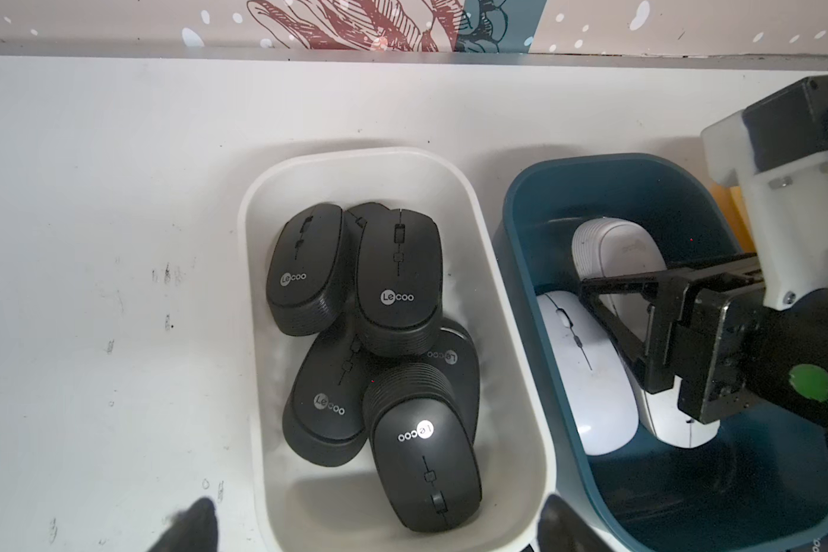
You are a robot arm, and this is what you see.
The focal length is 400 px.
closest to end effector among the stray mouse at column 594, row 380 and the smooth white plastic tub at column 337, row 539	smooth white plastic tub
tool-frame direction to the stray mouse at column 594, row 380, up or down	down
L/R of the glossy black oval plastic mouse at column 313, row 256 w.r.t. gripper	left
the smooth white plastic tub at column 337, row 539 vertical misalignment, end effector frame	down 0.156 m
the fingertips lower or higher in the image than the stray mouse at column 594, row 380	lower
